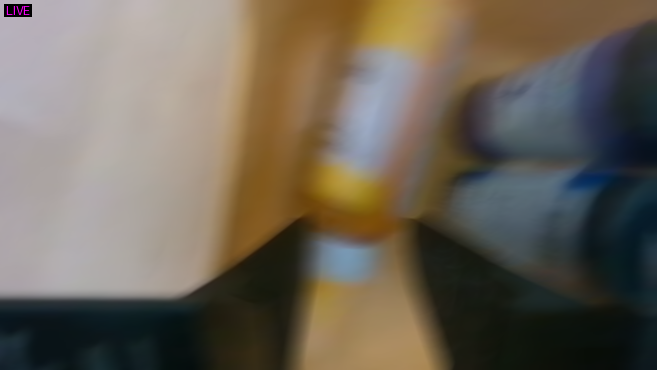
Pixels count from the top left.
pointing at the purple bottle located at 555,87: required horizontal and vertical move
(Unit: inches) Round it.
right by 2 / up by 2
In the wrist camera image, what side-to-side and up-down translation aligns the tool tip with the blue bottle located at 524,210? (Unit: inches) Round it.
right by 2 / up by 1
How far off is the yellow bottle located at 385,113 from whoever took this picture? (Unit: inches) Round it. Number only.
4
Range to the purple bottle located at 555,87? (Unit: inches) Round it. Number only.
3
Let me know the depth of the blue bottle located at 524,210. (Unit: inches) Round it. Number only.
4
